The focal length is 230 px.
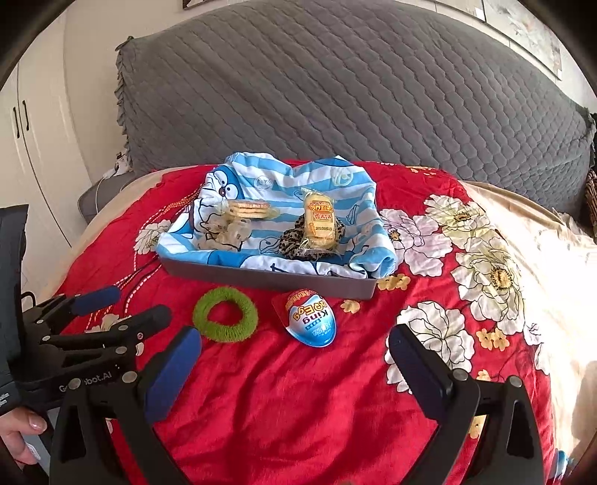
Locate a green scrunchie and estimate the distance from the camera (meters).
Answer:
[225, 314], 0.264 meters

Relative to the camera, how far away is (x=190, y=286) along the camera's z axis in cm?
30.4

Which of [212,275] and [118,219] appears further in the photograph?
[118,219]

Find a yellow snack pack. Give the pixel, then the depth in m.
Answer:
(317,222), 0.287 m

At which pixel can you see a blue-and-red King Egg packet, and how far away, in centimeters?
(310, 317), 21.4 centimeters

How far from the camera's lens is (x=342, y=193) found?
382mm

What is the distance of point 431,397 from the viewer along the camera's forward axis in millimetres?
64

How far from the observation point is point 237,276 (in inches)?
11.03

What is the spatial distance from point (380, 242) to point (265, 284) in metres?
0.144

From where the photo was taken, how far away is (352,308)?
0.255m

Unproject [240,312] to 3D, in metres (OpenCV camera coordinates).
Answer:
(-0.068, 0.062, 0.264)

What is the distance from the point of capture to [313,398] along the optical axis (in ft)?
0.607

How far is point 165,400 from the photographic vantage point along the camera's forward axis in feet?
0.214

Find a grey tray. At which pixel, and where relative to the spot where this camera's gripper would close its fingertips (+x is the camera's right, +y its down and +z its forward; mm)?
(261, 278), offset (-43, -15, 143)

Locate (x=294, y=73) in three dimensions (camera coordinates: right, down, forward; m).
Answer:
(-0.007, -0.513, 0.472)

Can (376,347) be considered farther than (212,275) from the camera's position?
No

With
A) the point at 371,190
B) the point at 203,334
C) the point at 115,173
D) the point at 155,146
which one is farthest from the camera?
the point at 115,173

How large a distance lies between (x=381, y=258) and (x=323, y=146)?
19.44 inches

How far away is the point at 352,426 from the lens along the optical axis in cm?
16.5

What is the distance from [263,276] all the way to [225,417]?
16.5cm

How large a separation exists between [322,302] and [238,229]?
0.161m
